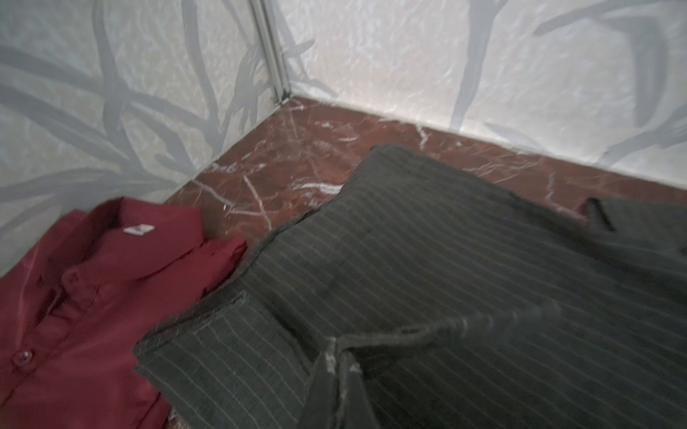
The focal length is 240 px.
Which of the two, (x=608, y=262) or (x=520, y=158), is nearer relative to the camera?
(x=608, y=262)

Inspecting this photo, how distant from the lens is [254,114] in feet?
1.817

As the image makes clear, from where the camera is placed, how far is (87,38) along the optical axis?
30.9cm

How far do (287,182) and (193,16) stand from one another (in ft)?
0.991

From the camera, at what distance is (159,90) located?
0.391 meters

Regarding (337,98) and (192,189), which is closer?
(192,189)

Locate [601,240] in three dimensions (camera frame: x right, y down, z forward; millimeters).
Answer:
(233, 19, 210)

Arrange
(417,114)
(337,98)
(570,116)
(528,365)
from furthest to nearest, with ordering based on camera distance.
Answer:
(337,98) → (417,114) → (570,116) → (528,365)

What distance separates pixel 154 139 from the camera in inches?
16.09

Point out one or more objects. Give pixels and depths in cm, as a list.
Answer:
- charcoal-grey pinstriped shirt (408, 242): 27.0 cm

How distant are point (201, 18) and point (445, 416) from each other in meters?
0.590

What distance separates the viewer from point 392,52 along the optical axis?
0.403m

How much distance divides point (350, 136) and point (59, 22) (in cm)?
38.8

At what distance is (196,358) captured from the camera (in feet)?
0.649

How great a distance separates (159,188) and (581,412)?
0.595m

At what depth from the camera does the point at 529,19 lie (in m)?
0.295

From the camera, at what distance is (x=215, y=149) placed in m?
0.505

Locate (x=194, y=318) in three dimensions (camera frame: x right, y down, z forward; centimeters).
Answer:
(-12.5, 8.6, 21.6)
